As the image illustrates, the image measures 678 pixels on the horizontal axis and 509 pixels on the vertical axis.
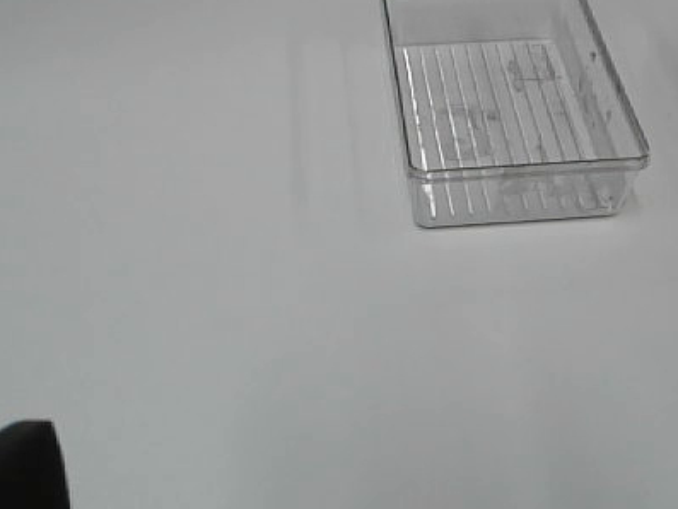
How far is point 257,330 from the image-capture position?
1.445 ft

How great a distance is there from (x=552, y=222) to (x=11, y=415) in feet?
0.990

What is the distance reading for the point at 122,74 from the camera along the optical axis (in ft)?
1.908

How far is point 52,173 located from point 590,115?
33.2 cm

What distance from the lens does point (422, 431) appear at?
1.306 feet

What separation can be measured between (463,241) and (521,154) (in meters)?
0.082

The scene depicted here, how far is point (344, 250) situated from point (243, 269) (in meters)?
0.056

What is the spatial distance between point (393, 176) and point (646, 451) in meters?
0.217

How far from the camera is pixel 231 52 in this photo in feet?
1.952

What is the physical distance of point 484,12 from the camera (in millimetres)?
579

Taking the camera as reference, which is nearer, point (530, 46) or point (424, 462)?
point (424, 462)

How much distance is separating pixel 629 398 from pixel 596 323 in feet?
0.152

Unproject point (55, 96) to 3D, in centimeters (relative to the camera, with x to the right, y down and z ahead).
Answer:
(-18.3, -10.3, 56.8)

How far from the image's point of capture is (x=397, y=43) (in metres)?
0.595

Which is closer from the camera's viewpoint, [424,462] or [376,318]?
[424,462]

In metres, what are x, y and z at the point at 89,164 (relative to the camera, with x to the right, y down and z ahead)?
(-0.150, -0.054, 0.526)

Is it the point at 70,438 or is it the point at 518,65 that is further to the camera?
the point at 518,65

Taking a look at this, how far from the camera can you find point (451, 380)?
1.365ft

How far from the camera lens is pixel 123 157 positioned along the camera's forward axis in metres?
0.528

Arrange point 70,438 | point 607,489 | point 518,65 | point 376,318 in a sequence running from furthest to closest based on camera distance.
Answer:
point 518,65 → point 376,318 → point 70,438 → point 607,489

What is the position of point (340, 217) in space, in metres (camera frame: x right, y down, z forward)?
(0.001, -0.021, 0.491)

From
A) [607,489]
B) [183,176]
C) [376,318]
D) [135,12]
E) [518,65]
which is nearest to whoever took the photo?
[607,489]

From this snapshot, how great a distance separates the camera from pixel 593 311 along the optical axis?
1.442 ft
